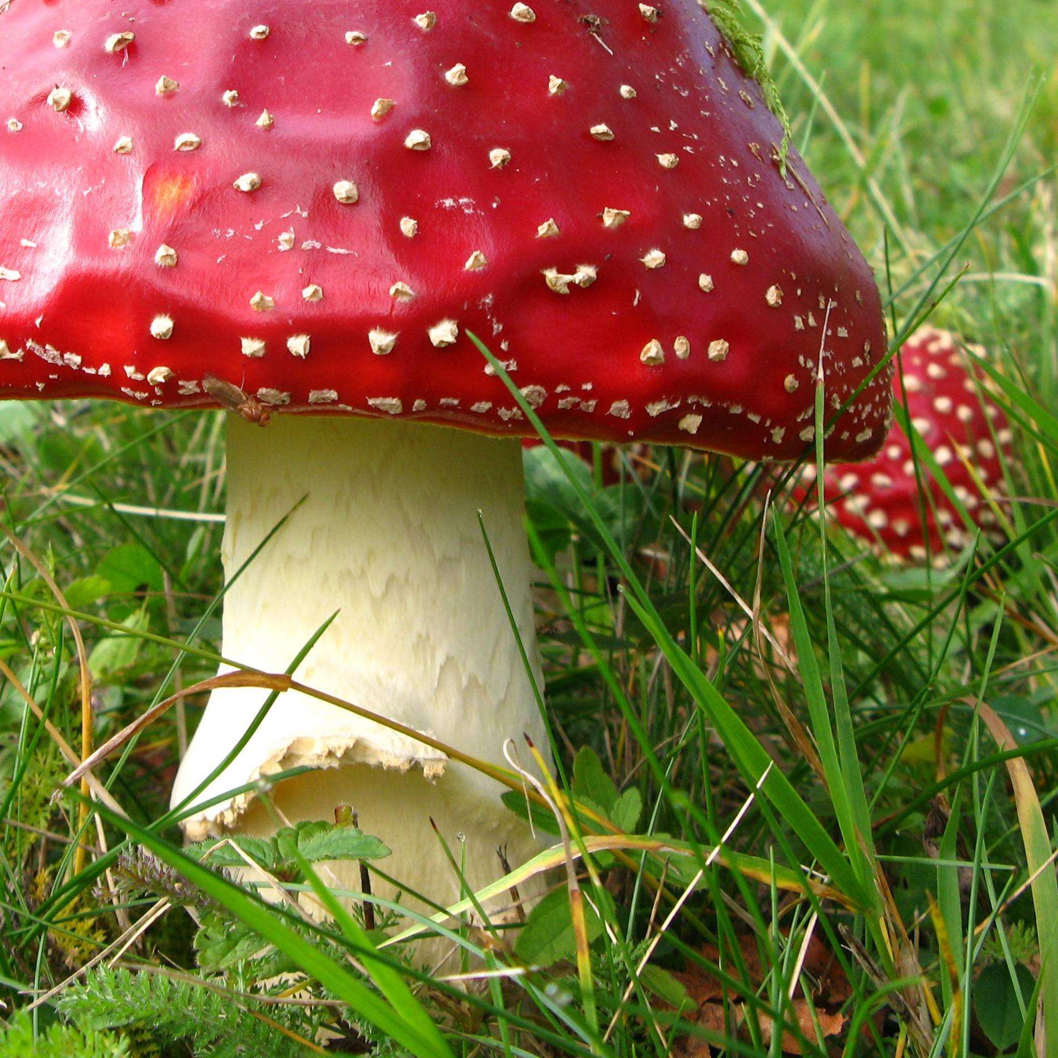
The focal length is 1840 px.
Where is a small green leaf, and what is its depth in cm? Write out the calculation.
Location: (558, 925)
Edge pixels: (516, 952), (610, 896)
Apparent span = sqrt((610 - 516)**2 + (952 - 896)**2) = 109 px
Actual span ~ 1.4 cm
Depth = focal length * actual span / apparent span = 1840 * 1.4 / 109 = 23.6 cm
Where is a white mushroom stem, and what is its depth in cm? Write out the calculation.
Location: (375, 640)
Edge pixels: (362, 420), (379, 888)
Apparent span = sqrt((379 - 362)**2 + (888 - 420)**2) = 468 px
Actual span ~ 6.7 cm
Depth = focal length * actual span / apparent span = 1840 * 6.7 / 468 = 26.3 cm
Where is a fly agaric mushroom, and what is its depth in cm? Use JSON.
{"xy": [345, 270], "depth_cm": 21.8}
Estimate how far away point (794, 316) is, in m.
0.235
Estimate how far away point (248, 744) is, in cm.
25.7
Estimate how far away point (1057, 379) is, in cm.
35.9
